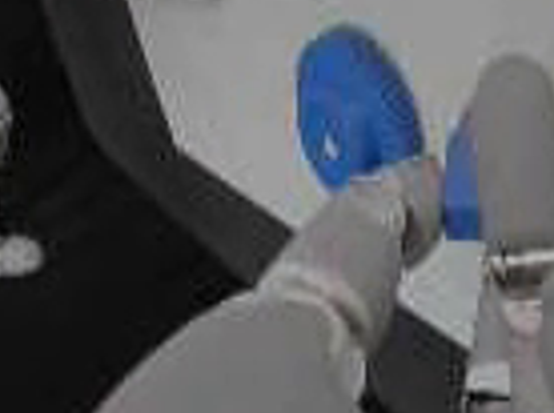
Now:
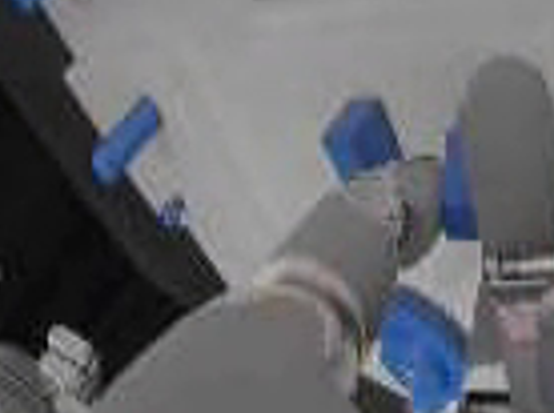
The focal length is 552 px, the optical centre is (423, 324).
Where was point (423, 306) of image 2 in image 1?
[357, 29]
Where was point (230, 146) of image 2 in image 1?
out of view
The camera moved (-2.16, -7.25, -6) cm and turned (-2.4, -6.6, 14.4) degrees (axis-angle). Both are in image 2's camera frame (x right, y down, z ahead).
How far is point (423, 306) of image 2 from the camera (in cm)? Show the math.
Match in image 1: (357, 29)
Lens distortion: too large to triangulate
Estimated depth ≈ 22.8 cm
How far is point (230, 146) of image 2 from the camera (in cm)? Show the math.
Match in image 1: out of view, so can't triangulate
Estimated depth ≈ 23.0 cm
